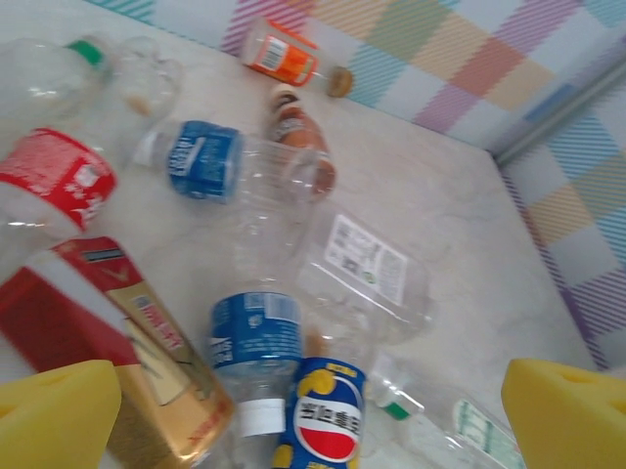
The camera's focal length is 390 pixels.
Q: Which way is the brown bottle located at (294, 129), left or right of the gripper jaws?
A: Left
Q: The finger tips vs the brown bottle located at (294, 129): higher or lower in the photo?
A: Lower
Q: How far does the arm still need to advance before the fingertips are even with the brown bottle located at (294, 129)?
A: 13.2 in
